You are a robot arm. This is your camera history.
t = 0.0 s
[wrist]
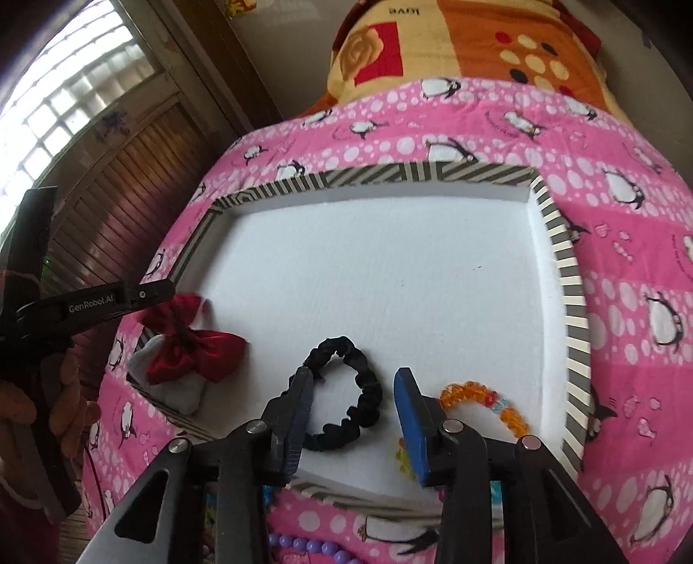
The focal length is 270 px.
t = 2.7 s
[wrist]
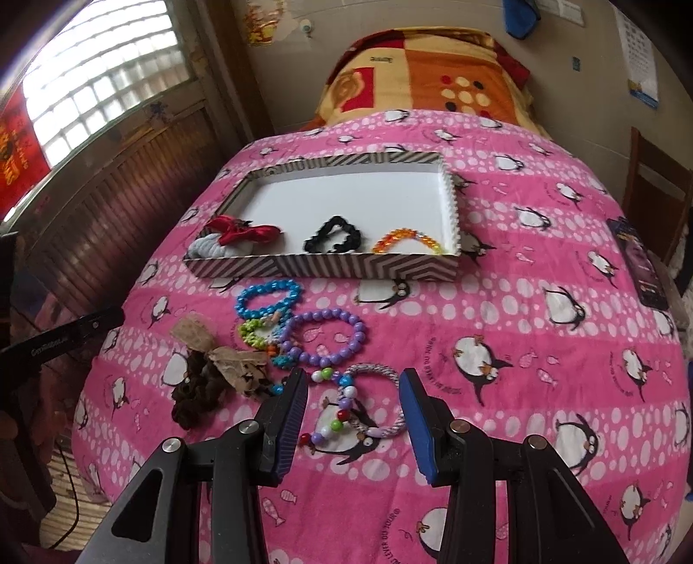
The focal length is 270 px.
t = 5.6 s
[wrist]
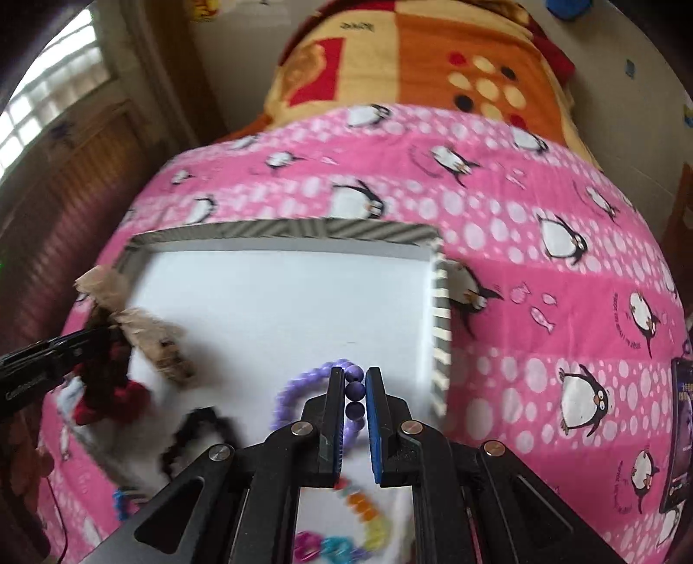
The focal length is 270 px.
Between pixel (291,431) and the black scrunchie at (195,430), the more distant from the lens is the black scrunchie at (195,430).
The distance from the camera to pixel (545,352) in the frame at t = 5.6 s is 15cm.
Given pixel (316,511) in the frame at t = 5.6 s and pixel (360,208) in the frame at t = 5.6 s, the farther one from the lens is pixel (360,208) in the frame at t = 5.6 s.
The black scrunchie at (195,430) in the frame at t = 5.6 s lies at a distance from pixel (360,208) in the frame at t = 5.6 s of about 22cm.
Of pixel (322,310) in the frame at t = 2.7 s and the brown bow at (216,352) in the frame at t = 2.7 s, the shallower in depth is the brown bow at (216,352) in the frame at t = 2.7 s.
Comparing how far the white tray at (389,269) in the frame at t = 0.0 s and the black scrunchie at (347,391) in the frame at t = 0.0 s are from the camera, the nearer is the black scrunchie.
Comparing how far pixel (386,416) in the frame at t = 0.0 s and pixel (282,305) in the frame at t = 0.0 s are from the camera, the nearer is pixel (386,416) in the frame at t = 0.0 s.
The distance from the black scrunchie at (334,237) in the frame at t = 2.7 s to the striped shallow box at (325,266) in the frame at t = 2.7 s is 7cm.
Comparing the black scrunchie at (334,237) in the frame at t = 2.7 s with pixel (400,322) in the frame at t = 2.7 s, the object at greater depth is the black scrunchie at (334,237) in the frame at t = 2.7 s.
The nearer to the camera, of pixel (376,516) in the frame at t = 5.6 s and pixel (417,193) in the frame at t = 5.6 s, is pixel (376,516) in the frame at t = 5.6 s.
